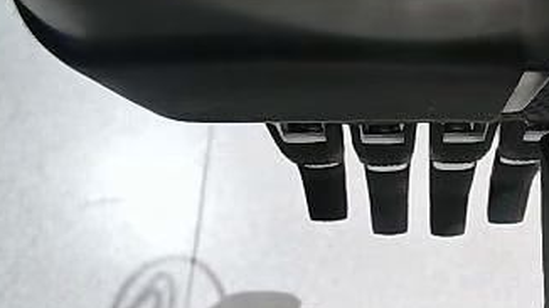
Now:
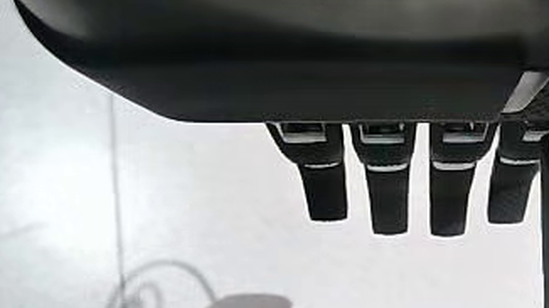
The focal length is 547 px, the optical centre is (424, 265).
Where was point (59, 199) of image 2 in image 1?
[149, 176]
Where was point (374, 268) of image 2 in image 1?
[439, 299]
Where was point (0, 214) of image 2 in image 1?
[92, 180]
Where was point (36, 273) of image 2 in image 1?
[112, 243]
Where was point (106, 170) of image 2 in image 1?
[199, 156]
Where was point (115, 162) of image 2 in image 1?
[208, 150]
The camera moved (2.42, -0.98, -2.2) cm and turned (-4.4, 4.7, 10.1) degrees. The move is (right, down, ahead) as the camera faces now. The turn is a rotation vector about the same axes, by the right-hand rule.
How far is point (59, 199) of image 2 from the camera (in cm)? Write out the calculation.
Same point in image 1: (149, 176)
Lens distortion: small
Corrected for the turn = (149, 176) rotated by (4.4, -4.7, -10.1) degrees = (70, 184)
Parallax in y = 184 − 199 = -15 px
Pixels from centre = 184 − 265 = -81 px
Depth = (focal length × move down − pixels from centre × move ahead) ÷ parallax = (547 × (-0.98) − (-81) × (-2.2)) ÷ (-15) = (-536.06 − 178.2) ÷ (-15) = -714.26 ÷ (-15) = 47.6 cm
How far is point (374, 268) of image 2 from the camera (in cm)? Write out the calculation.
Same point in image 1: (439, 299)
Lens distortion: small
Corrected for the turn = (439, 299) rotated by (4.4, -4.7, -10.1) degrees = (396, 258)
Parallax in x = 396 − 374 = 22 px
Pixels from centre = 396 − 424 = -28 px
Depth = (focal length × move right − pixels from centre × move ahead) ÷ parallax = (547 × 2.42 − (-28) × (-2.2)) ÷ 22 = (1323.74 − 61.6) ÷ 22 = 1262.14 ÷ 22 = 57.4 cm
